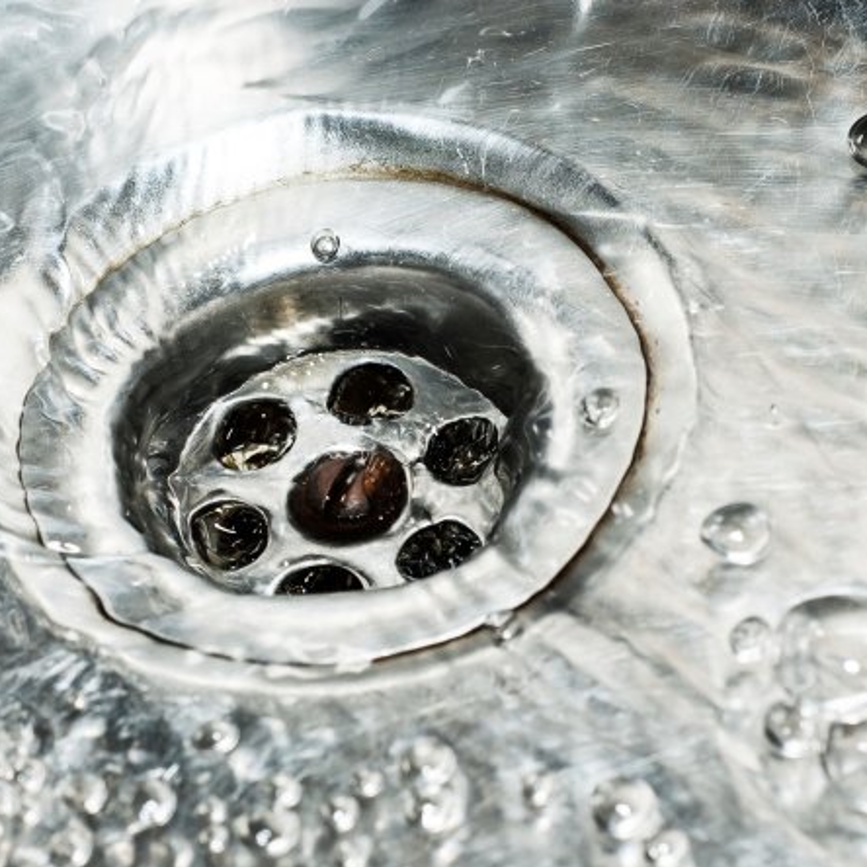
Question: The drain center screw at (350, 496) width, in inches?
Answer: 0.6in

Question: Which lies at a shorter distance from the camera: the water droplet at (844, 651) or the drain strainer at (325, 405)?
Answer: the water droplet

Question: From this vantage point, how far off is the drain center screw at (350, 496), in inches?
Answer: 11.3in

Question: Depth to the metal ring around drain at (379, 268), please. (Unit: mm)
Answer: 298mm

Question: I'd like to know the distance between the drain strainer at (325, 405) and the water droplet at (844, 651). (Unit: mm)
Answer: 75mm

